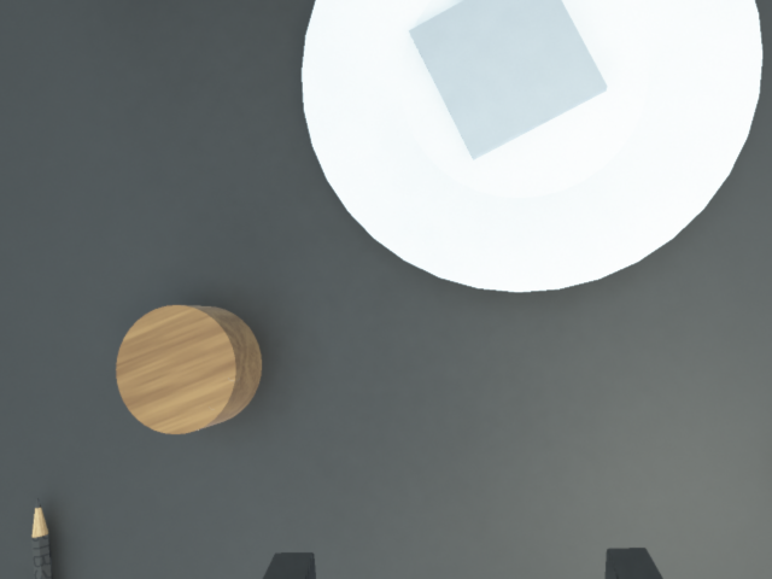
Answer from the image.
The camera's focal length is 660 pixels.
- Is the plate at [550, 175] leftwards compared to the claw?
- No
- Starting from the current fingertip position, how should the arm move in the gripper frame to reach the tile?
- 2.1cm right / 11.6cm up / 15.8cm forward
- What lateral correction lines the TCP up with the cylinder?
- 10.8cm left
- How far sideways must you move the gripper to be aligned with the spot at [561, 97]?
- 4.4cm right
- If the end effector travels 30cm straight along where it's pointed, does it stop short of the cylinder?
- No
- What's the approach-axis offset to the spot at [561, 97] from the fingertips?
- 15.1cm
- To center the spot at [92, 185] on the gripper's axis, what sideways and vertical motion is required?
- 16.7cm left / 6.5cm up
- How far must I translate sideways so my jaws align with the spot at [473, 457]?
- 0.8cm right
